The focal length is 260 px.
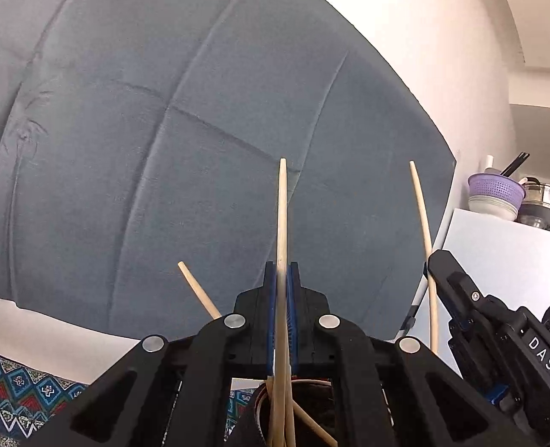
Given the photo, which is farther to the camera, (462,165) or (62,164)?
(462,165)

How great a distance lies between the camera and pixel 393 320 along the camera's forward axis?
2.245ft

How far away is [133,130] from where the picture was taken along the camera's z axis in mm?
246

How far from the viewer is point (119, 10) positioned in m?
0.187

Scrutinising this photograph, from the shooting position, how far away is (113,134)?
0.772 feet

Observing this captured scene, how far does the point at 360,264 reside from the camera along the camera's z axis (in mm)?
511

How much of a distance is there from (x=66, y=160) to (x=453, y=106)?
3.106ft

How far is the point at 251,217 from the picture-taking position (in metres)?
0.352

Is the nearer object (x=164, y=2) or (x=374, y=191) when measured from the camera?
(x=164, y=2)

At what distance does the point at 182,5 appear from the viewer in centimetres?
22.5

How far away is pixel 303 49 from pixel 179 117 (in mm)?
214

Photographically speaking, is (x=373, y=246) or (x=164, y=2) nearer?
(x=164, y=2)

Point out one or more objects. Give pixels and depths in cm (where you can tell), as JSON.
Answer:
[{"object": "grey-blue cloth", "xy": [178, 120], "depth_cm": 27.0}, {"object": "pale wooden chopstick", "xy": [281, 226]}, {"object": "dark round holder", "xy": [318, 405], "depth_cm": 14.9}, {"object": "curved chopstick", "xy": [424, 217]}, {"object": "white fridge", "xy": [509, 256]}, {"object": "purple colander", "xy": [497, 185], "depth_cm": 60.3}]

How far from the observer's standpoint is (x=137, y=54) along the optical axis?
0.725ft

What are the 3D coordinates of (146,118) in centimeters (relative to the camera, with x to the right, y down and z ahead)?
(-14.5, -11.5, 25.0)

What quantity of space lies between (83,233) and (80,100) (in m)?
0.150

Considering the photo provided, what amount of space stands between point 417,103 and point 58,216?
2.329 ft

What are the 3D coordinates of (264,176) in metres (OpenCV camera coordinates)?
(-0.014, -0.063, 0.348)
